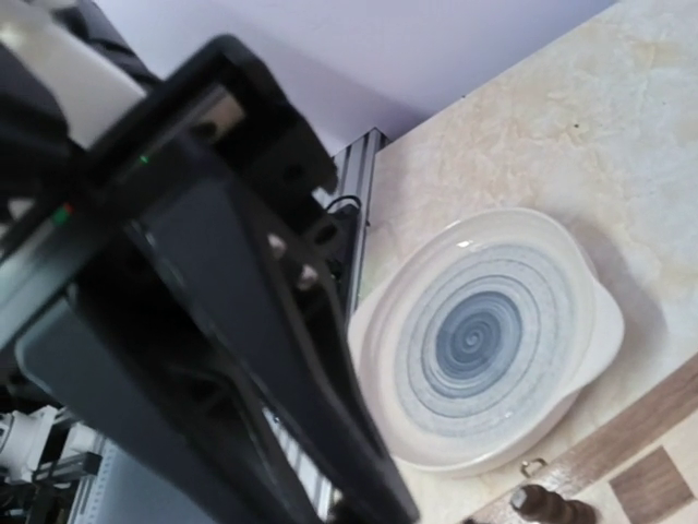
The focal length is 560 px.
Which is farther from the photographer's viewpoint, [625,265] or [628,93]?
[628,93]

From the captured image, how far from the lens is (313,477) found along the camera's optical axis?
413 millimetres

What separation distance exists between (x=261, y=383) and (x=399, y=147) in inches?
20.07

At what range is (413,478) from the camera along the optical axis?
34.5 cm

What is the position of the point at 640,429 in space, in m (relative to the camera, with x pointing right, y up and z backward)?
(0.136, -0.077, -0.232)

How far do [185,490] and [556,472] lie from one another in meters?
0.21

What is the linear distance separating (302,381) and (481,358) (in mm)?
269

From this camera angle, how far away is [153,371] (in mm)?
103

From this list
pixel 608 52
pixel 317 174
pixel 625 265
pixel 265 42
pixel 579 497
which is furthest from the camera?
pixel 265 42

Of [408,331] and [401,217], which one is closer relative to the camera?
[408,331]

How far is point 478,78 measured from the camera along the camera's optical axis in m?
0.55

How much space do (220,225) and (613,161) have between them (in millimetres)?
335

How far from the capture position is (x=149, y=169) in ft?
0.35

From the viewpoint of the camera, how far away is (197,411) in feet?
0.35

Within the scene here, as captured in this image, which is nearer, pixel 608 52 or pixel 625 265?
pixel 625 265

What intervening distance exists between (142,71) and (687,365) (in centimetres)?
25.3

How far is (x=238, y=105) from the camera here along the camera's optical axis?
0.12 metres

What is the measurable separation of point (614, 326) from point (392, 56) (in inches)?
15.18

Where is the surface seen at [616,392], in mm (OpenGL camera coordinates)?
(145, -69, -274)

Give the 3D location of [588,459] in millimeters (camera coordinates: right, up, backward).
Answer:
(116, -94, -244)

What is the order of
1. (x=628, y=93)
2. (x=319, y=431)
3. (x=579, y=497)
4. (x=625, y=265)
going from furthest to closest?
1. (x=628, y=93)
2. (x=625, y=265)
3. (x=579, y=497)
4. (x=319, y=431)

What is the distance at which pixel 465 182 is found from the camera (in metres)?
0.47

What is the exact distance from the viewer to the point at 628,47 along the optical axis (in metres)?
0.40
